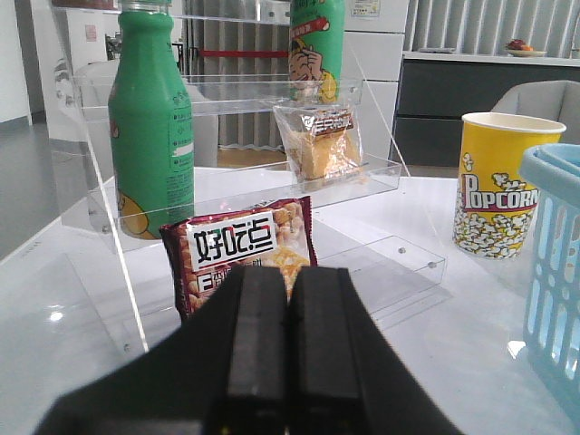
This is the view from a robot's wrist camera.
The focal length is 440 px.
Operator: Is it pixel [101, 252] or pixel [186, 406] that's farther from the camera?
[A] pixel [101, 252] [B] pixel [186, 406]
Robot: A
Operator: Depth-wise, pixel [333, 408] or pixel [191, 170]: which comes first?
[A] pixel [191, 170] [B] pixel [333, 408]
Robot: B
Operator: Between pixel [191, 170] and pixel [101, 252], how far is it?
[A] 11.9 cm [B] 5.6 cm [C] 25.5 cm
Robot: C
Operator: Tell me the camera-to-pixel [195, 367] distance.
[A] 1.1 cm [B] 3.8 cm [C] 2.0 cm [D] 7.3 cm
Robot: D
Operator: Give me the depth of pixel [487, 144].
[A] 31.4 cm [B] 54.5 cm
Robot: B
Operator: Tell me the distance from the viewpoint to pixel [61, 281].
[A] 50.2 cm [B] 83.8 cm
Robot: A
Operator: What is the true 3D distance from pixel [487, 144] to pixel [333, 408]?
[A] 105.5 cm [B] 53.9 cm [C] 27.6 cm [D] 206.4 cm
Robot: B
